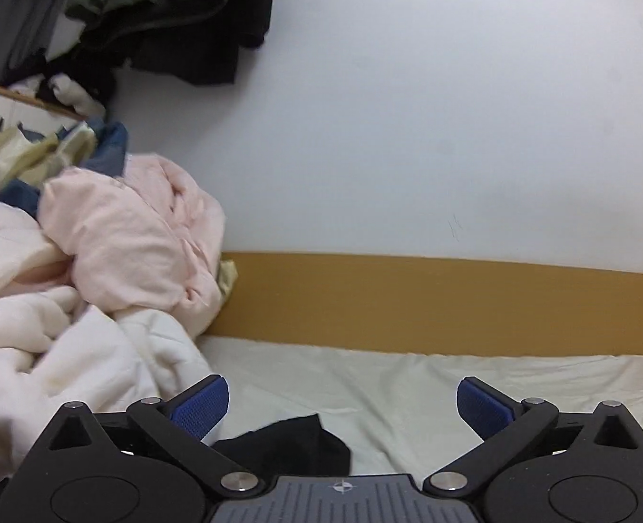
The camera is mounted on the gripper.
**Tell me which of the surface at (355, 58) and the surface at (59, 330) is more distant from the lens.**
The surface at (355, 58).

**how far the surface at (409, 68) from the surface at (160, 283)
Report lengths in cm.**
77.4 cm.

**For this photo, is the surface at (160, 283) or the surface at (409, 68) closer to the camera?**
The surface at (160, 283).

**between the surface at (625, 211) and the surface at (81, 65) which is further from camera**
The surface at (81, 65).

**what is distance between the surface at (59, 330) and the surface at (625, 211)
Report lengths in cm.**
109.6 cm.

**Give me the range from the camera to the surface at (244, 169). Report lengths in cm.**
90.8 cm.

